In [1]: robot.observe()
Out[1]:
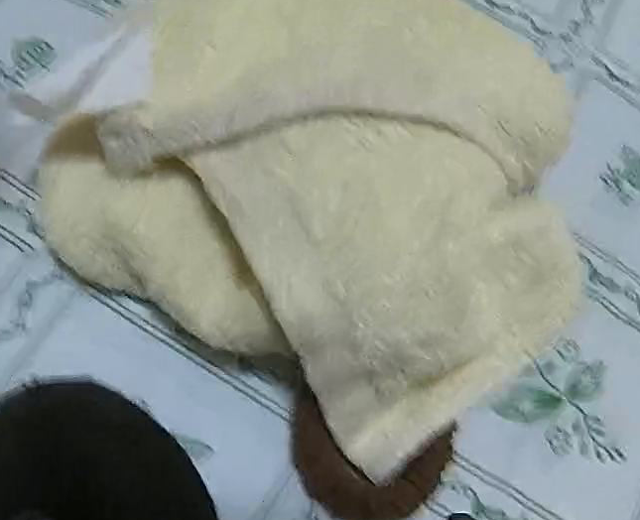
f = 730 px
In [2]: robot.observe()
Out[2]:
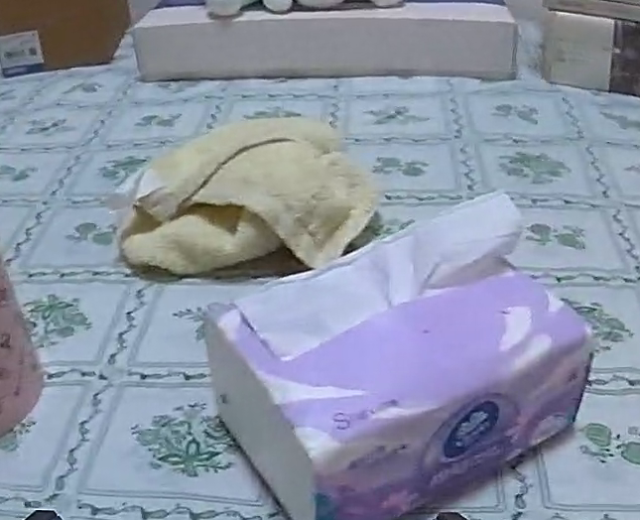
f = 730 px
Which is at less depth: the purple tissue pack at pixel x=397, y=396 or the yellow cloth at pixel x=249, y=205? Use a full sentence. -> Of the purple tissue pack at pixel x=397, y=396 and the yellow cloth at pixel x=249, y=205, the lower depth value goes to the purple tissue pack.
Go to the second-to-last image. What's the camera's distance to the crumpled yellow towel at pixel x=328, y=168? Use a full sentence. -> The camera is separated from the crumpled yellow towel at pixel x=328, y=168 by 17 cm.
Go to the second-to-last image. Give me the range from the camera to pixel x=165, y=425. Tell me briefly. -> In camera coordinates, pixel x=165, y=425 has a depth of 19 cm.
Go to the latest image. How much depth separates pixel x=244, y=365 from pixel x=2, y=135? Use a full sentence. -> The depth of pixel x=2, y=135 exceeds that of pixel x=244, y=365 by 34 cm.
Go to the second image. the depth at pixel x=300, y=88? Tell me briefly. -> From the lens, pixel x=300, y=88 is about 66 cm away.
